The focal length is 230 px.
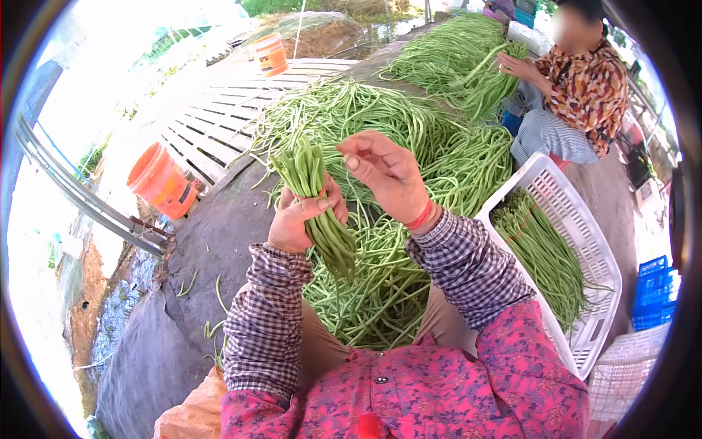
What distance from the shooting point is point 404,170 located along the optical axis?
223 mm

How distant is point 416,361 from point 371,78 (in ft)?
5.07

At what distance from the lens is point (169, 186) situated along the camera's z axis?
2.934 ft

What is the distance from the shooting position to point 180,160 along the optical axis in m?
1.36

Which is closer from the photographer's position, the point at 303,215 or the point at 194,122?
the point at 303,215

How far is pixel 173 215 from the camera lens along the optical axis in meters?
0.96

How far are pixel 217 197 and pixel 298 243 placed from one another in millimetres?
923

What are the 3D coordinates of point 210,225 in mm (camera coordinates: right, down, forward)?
(-629, 34, 920)

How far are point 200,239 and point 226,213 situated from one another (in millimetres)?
195

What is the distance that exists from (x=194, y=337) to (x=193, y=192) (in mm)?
766

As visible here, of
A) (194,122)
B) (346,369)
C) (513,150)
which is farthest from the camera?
(194,122)

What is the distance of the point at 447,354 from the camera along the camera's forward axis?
235 mm

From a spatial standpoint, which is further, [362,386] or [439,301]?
[439,301]

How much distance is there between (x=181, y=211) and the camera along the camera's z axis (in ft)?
3.29

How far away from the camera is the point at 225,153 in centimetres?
120.0

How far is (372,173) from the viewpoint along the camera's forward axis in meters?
0.23

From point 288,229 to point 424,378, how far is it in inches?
9.71

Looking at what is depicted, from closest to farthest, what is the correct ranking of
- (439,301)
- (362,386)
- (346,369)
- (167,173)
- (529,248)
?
(362,386), (346,369), (439,301), (529,248), (167,173)

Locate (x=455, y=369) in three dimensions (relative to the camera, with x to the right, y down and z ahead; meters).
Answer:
(0.130, 0.178, 0.196)

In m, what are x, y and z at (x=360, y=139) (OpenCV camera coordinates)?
(0.017, -0.082, 0.225)

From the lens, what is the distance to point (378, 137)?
221 millimetres

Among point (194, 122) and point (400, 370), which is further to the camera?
point (194, 122)

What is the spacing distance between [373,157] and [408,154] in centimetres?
6.3
